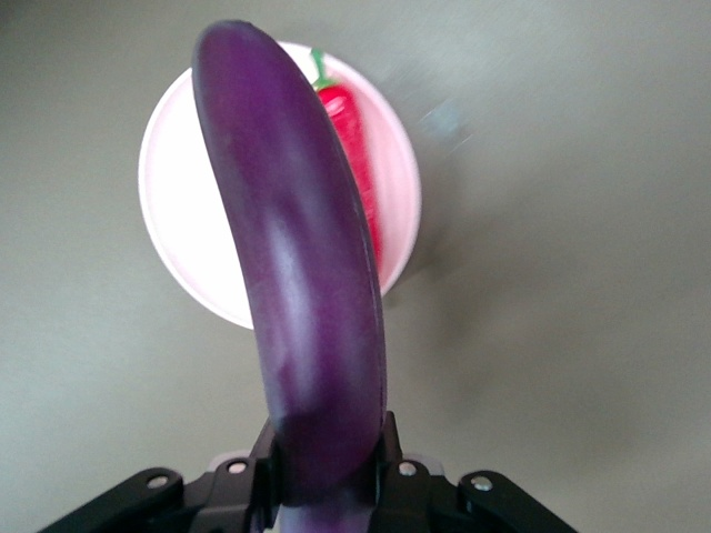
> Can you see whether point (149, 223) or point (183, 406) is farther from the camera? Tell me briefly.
Point (183, 406) is the more distant one.
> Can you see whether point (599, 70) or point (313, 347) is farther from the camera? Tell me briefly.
Point (599, 70) is the more distant one.
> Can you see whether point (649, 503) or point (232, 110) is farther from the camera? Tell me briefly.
Point (649, 503) is the more distant one.
